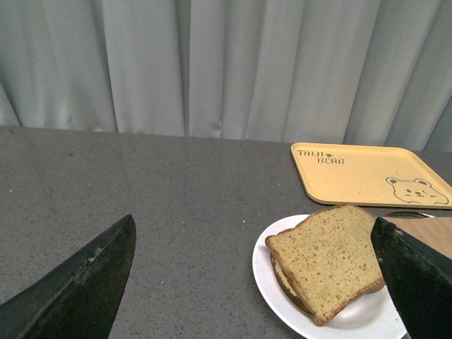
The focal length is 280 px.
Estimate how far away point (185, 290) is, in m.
0.364
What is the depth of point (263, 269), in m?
0.368
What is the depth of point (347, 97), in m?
0.660
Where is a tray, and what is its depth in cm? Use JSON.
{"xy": [371, 176], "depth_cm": 62.7}
